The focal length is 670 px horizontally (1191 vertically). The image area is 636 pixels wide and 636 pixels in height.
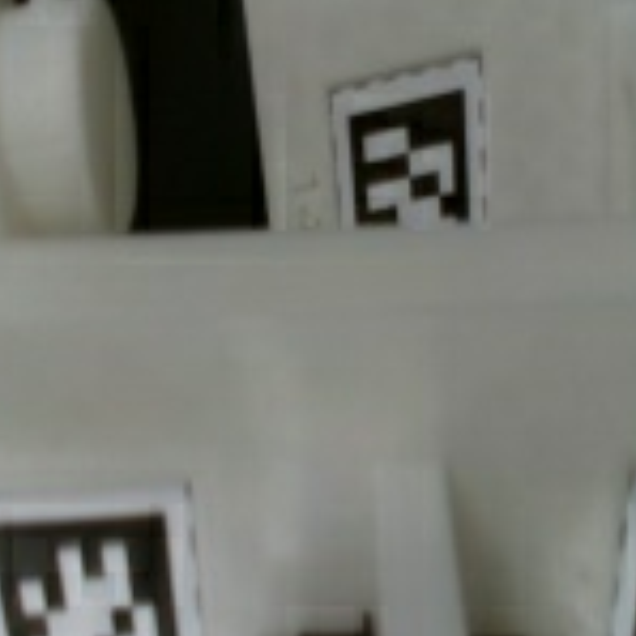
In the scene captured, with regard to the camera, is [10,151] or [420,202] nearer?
[10,151]

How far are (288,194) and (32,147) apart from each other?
0.135 feet

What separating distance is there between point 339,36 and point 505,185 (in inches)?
1.27

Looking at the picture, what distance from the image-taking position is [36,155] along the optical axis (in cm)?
9.6

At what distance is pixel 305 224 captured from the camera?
0.393ft

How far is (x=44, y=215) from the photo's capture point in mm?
97

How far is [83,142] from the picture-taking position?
9.6cm

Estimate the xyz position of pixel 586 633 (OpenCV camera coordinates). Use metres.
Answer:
(0.031, 0.021, 0.077)

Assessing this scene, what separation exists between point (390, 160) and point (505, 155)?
0.020m

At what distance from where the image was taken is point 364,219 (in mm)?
119

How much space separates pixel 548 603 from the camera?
0.250 feet

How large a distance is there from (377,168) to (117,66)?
0.043 meters

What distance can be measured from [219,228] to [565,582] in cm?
7.9

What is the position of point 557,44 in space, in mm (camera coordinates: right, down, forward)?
(40, -26, 111)

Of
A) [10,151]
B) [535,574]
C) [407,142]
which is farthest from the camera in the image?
[407,142]

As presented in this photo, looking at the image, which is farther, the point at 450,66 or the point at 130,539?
the point at 450,66

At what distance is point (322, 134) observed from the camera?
0.117 meters

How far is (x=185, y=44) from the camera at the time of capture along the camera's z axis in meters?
0.127

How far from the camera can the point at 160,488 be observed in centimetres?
7.5

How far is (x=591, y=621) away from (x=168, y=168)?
0.089 m

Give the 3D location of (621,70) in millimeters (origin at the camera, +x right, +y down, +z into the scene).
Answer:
(48, -22, 104)

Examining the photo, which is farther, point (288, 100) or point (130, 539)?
point (288, 100)

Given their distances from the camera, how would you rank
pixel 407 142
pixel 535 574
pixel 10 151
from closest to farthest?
pixel 535 574, pixel 10 151, pixel 407 142
